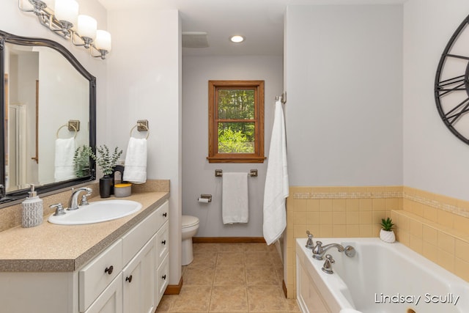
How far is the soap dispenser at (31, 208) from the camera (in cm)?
113.7
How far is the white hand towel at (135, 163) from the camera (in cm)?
181.5
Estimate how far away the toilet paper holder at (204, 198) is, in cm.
295.5
